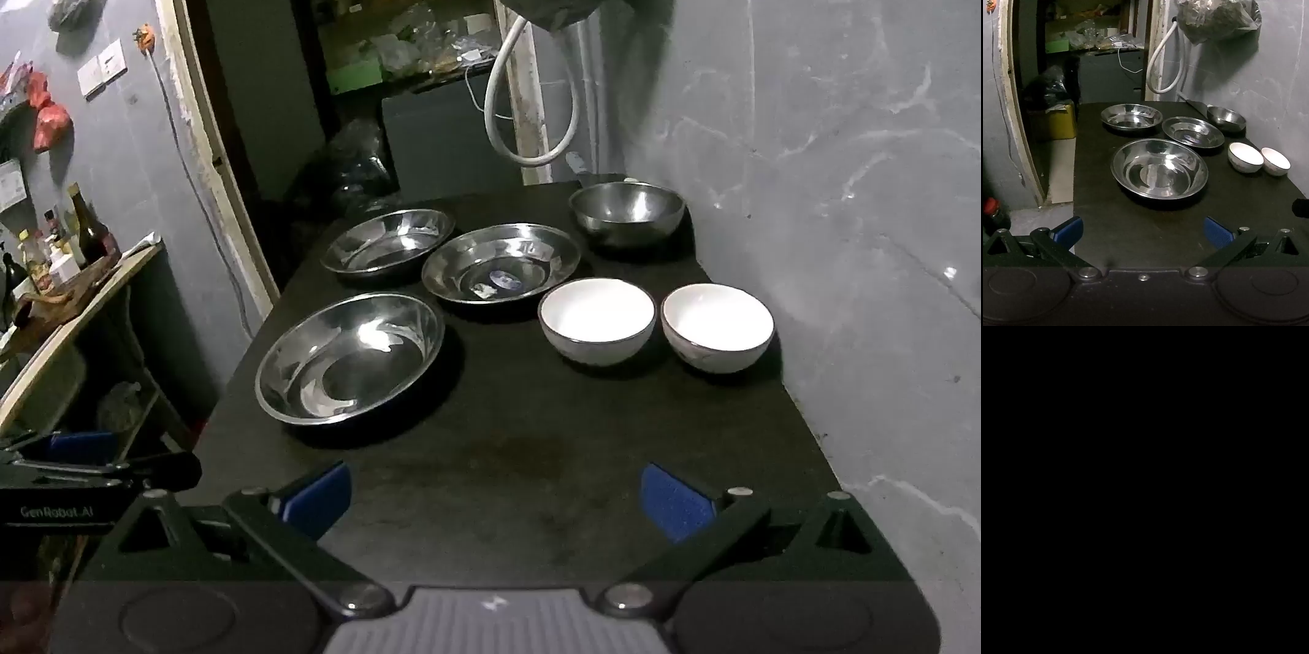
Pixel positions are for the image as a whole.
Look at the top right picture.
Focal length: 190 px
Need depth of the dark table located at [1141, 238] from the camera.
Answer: Its depth is about 20.9 centimeters.
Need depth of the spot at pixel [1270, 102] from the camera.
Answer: Its depth is about 40.1 centimeters.
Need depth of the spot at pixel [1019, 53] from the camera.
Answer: Its depth is about 66.4 centimeters.
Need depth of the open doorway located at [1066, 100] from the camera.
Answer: Its depth is about 166.7 centimeters.
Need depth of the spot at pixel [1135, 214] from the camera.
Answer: Its depth is about 24.0 centimeters.
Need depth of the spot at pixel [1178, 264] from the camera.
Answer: Its depth is about 18.2 centimeters.
